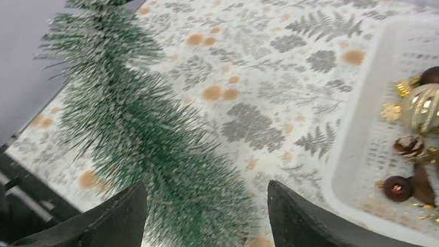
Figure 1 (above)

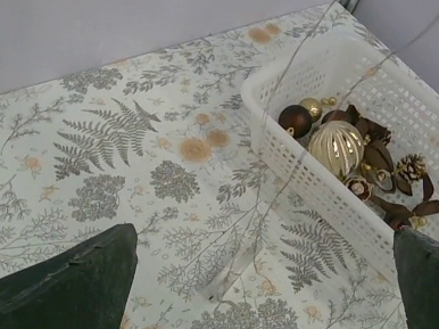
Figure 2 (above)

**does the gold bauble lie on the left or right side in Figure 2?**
right

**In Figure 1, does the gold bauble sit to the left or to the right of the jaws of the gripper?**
right

